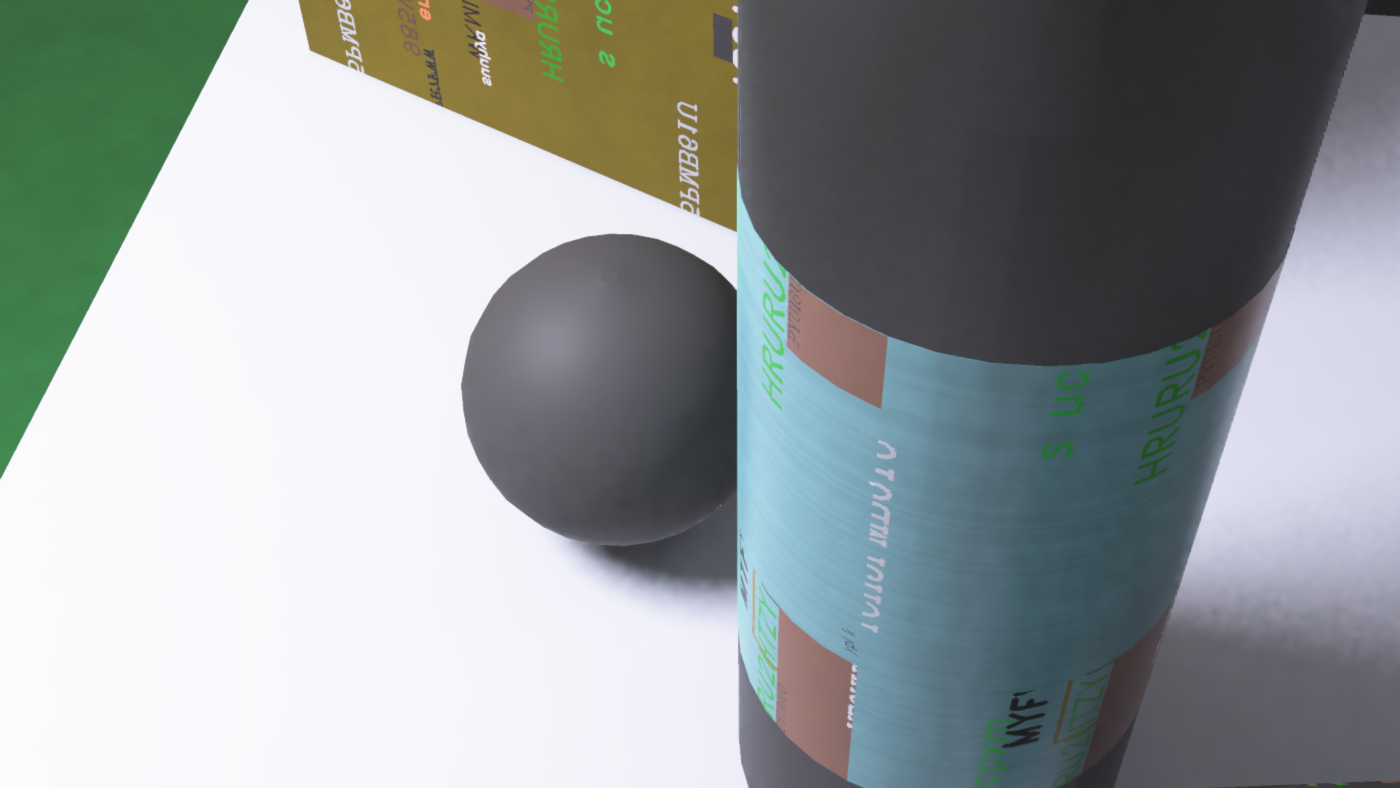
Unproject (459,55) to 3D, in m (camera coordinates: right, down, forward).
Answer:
(-0.066, -0.092, 0.466)

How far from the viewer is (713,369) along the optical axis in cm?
34.0

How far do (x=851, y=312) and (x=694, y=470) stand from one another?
0.132 m

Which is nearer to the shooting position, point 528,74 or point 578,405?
point 578,405

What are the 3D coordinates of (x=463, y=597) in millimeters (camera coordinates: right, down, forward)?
(-52, 44, 371)

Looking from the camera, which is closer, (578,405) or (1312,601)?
(578,405)

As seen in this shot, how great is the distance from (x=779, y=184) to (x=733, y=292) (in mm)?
144

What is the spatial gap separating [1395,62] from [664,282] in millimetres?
267

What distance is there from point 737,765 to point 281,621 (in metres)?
0.104

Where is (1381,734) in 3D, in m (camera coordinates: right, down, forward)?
(0.138, 0.069, 0.345)

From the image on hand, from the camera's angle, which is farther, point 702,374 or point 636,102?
point 636,102

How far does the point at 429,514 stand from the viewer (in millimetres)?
387

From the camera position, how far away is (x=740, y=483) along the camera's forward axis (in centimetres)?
27.8

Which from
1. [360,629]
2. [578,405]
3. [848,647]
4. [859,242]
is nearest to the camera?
[859,242]

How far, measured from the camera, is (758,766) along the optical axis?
32.4 centimetres

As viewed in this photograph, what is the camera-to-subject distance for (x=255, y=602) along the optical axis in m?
0.371

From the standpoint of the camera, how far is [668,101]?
430mm

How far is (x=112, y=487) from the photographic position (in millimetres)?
394

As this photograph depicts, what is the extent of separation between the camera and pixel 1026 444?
0.221 m

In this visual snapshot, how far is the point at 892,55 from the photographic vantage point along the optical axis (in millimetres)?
186

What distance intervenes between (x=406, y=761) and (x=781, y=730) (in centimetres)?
8.6

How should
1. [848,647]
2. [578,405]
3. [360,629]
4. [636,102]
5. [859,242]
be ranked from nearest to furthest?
[859,242] < [848,647] < [578,405] < [360,629] < [636,102]

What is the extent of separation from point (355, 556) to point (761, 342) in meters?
0.169
